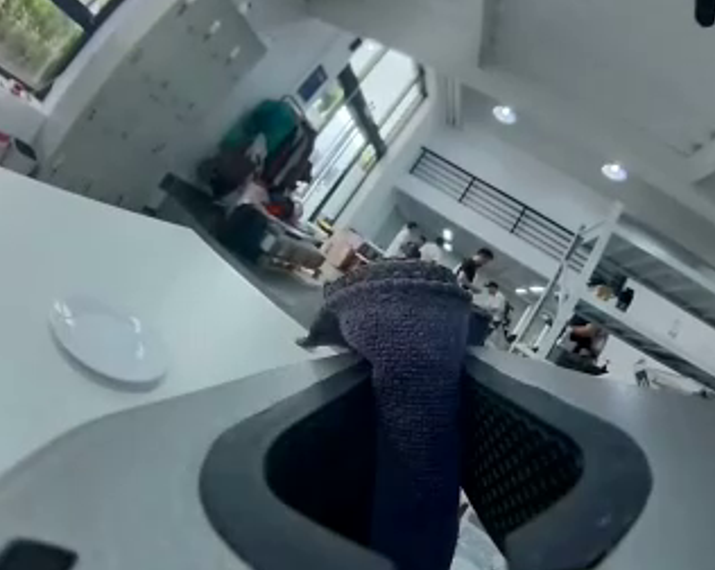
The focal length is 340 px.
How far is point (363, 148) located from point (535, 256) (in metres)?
3.423

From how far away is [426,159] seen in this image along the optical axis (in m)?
5.708

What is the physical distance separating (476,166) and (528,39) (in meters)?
3.613

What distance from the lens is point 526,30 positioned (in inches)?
71.11

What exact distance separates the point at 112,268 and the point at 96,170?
7.230 feet

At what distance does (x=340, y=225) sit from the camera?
6.002m

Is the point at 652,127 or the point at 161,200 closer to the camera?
the point at 652,127

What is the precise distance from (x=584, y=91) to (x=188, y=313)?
290.2cm

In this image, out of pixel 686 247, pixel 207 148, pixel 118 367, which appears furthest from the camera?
pixel 686 247

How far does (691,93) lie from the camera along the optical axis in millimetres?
1335

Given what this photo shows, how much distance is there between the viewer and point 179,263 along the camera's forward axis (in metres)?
0.764

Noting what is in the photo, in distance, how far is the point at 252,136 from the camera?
10.837 feet

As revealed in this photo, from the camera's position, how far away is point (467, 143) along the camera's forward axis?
5276 millimetres

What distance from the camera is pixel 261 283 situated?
123.78 inches

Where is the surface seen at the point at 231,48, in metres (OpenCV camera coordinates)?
(-1.051, -1.754, 2.187)

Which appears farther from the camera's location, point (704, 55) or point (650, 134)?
point (650, 134)

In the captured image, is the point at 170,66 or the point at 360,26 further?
the point at 360,26

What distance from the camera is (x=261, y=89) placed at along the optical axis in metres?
3.217

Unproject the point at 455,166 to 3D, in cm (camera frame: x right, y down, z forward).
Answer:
(171.2, -202.2, 553.0)

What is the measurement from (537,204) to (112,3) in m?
6.059

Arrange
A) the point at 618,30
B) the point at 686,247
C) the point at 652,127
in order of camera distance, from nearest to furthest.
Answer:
the point at 618,30
the point at 652,127
the point at 686,247

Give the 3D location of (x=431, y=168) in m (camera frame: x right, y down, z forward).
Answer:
(1.288, -2.019, 5.677)

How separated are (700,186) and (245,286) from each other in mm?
3111
